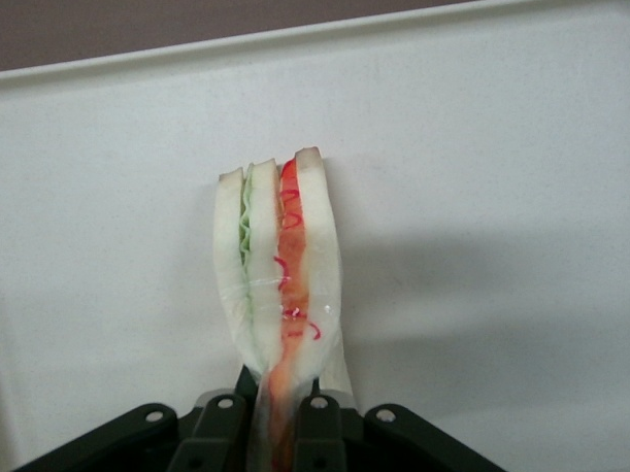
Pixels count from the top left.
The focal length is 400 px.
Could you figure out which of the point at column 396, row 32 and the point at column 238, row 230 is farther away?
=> point at column 396, row 32
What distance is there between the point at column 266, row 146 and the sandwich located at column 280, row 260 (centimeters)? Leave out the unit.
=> 8.1
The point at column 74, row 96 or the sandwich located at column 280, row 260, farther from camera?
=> point at column 74, row 96
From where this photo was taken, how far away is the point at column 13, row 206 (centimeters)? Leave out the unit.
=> 20.7
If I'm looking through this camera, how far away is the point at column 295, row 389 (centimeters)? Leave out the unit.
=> 12.5
